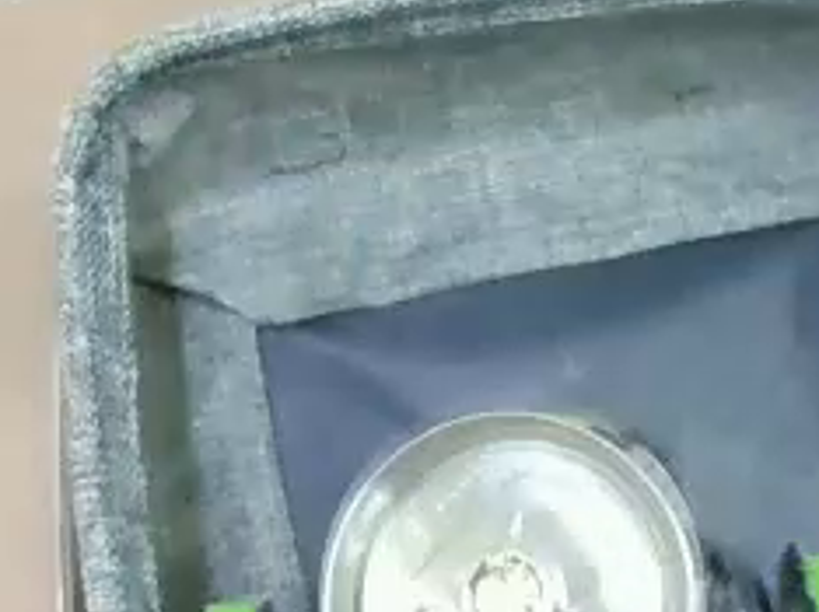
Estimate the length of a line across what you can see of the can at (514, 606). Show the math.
Actual size: about 5.3 cm
Opposite edges: (323, 606), (705, 606)
Apparent size = 705 - 323 = 382 px
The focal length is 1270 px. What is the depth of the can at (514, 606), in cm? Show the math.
Depth = focal length * actual size / apparent size = 1270 * 5.3 / 382 = 17.6 cm
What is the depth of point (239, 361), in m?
0.31
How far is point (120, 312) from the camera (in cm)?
24.7
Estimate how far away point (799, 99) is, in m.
0.33
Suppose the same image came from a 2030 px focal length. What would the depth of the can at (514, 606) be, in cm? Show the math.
Depth = focal length * actual size / apparent size = 2030 * 5.3 / 382 = 28.2 cm
